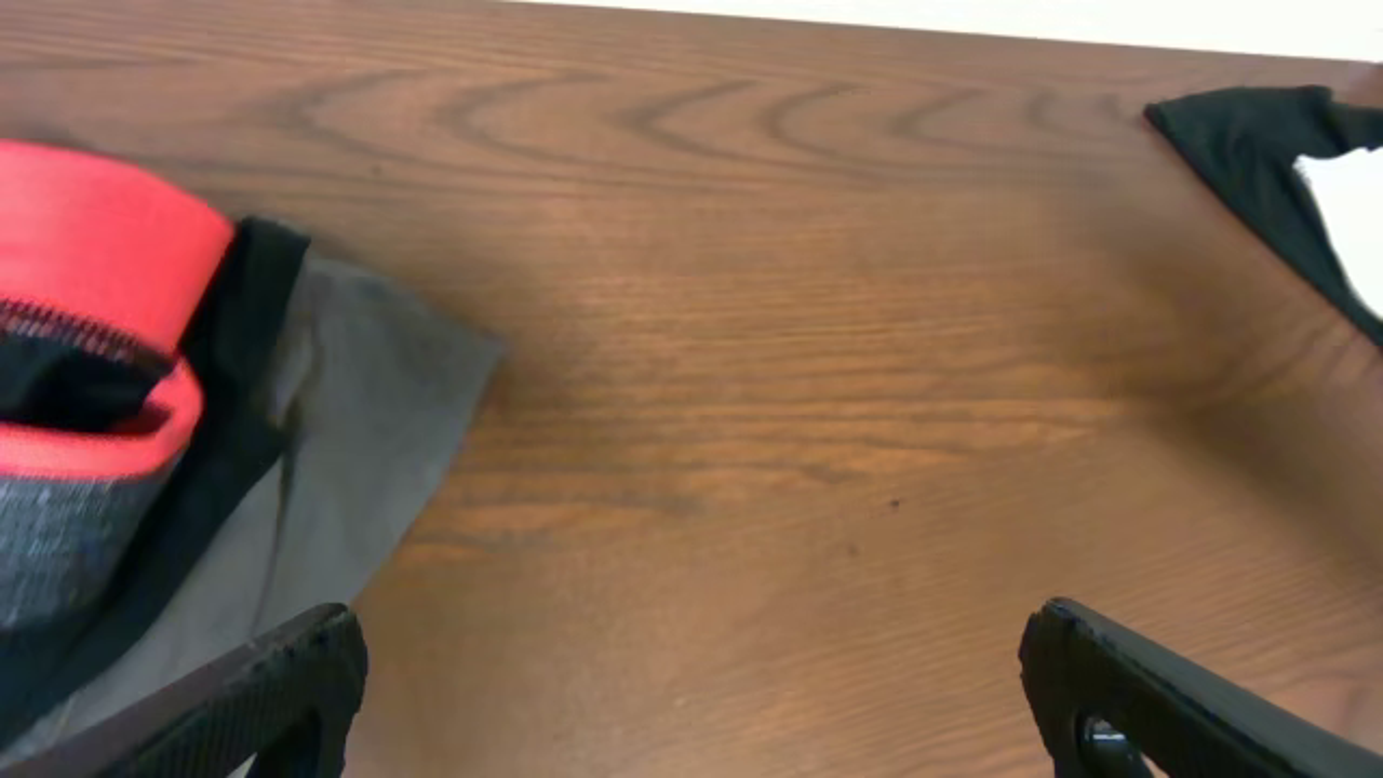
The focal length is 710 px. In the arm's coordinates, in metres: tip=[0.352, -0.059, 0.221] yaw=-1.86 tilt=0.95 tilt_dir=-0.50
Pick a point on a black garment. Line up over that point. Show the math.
Black garment: at (55, 655)
Going straight down, the gripper lands at: (535, 706)
Gap right in the image ≈ -0.128 m
Gap up in the image ≈ 0.006 m
Image right, in the arm's axes = (cos(yaw), sin(yaw)) = (cos(-1.86), sin(-1.86)) = (-0.285, -0.958)
Image up, in the arm's axes = (-sin(yaw), cos(yaw)) = (0.958, -0.285)
Move = gap right · image right + gap up · image up = -0.128 · (-0.285, -0.958) + 0.006 · (0.958, -0.285) = (0.042, 0.121) m
Target = tip + move = (0.352, -0.059) + (0.042, 0.121) = (0.394, 0.062) m
Length of the move = √(0.042² + 0.121²) = 0.128 m
Already lined up (within 0.02 m)? 0.128 ≥ 0.02, so no
